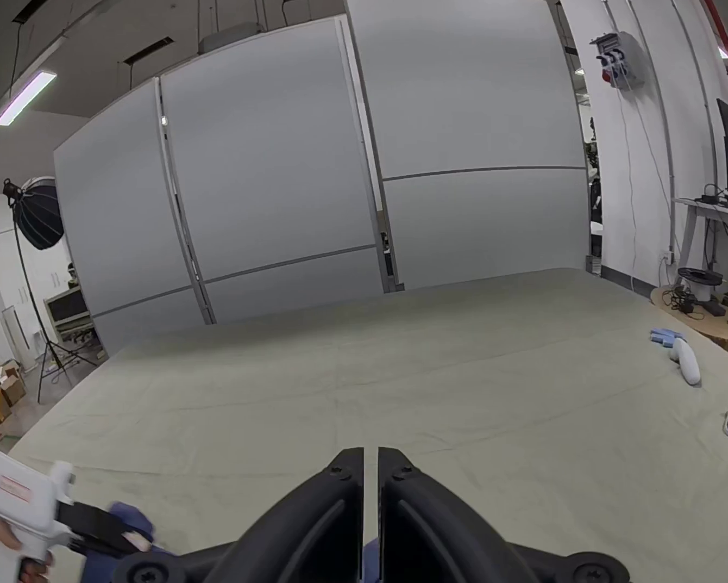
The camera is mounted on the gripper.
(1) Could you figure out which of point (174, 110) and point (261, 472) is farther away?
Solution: point (174, 110)
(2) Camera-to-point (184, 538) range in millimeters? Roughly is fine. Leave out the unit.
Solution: 291
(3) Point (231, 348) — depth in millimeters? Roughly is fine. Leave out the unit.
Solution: 910
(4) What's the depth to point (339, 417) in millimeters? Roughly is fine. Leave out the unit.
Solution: 513
